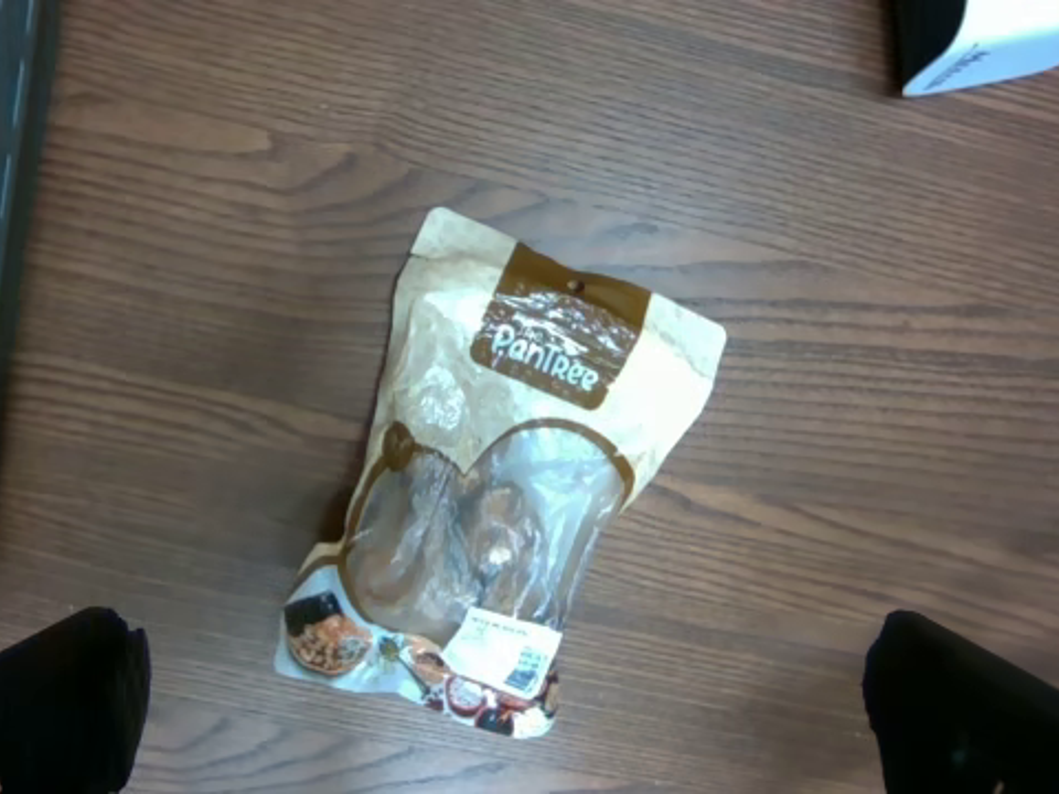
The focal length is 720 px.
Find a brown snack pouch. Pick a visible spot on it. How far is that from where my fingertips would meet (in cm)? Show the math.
Where the fingertips would meet: pixel (474, 652), depth ≈ 9.5 cm
Brown snack pouch: pixel (550, 365), depth ≈ 33.3 cm
Forward = object depth - fingertip depth = 33.3 - 9.5 = 23.8 cm
Right of the fingertips ≈ 3.3 cm
Down from the fingertips ≈ -4.9 cm
Distance = sqrt(forward^2 + right^2 + down^2) = sqrt(23.8^2 + 3.3^2 + (-4.9)^2) = 24.5 cm
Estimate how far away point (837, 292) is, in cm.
36.0
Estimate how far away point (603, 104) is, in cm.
34.2
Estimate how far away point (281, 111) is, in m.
0.33
